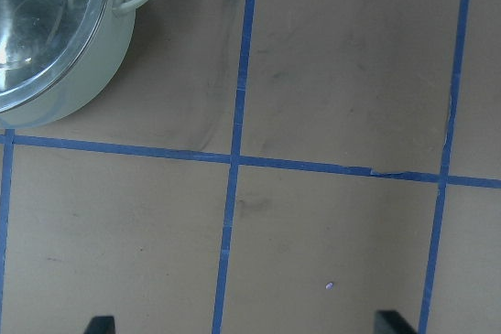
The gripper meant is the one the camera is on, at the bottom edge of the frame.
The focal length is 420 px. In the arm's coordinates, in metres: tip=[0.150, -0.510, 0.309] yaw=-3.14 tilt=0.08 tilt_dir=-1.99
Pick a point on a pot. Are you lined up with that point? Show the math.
Pot: at (23, 30)
Spot straight below the gripper: (212, 214)
Offset right in the picture ≈ -0.179 m
Offset up in the picture ≈ 0.186 m
Picture right, in the arm's axes = (cos(yaw), sin(yaw)) = (cos(-3.14), sin(-3.14)) = (-1.000, -0.002)
Picture up, in the arm's axes = (-sin(yaw), cos(yaw)) = (0.002, -1.000)
Move = offset right × picture right + offset up × picture up = -0.179 × (-1.000, -0.002) + 0.186 × (0.002, -1.000) = (0.179, -0.186) m
New position = tip + move = (0.150, -0.510) + (0.179, -0.186) = (0.329, -0.696) m
Distance to move = √(0.179² + (-0.186)²) = 0.258 m
Lined up (within 0.02 m)? 0.258 ≥ 0.02, so no
